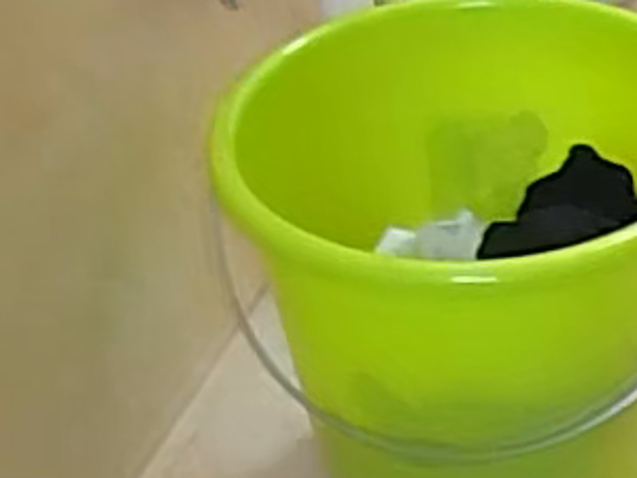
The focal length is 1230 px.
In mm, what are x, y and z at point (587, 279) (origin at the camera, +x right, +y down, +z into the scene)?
(136, 21, 616)

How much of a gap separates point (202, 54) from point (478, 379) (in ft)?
1.307

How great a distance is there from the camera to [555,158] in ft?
2.915

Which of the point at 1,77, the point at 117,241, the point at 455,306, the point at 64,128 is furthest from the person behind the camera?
the point at 117,241

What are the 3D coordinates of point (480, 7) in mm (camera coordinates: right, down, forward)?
(112, -159, 839)

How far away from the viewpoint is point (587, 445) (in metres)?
0.710

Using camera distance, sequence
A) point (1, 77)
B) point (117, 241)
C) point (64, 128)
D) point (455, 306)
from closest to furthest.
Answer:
point (455, 306) → point (1, 77) → point (64, 128) → point (117, 241)

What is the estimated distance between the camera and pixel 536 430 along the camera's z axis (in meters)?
0.690

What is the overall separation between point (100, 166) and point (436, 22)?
0.248 metres

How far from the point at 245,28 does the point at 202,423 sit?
313 mm

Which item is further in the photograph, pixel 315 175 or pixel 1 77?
pixel 315 175

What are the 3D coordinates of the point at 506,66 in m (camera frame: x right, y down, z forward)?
(0.129, -0.118, 0.838)

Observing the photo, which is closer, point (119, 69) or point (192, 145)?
point (119, 69)

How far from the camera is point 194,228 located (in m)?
0.978

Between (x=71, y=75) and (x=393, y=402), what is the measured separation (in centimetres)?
30.0

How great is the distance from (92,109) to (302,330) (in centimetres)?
24.8

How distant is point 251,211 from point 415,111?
0.230 metres

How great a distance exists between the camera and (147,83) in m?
0.895

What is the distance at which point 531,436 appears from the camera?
695mm

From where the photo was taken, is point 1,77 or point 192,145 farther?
point 192,145

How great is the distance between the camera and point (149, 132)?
0.909 m

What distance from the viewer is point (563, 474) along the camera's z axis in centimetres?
73.2

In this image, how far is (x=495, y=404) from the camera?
67.8 cm
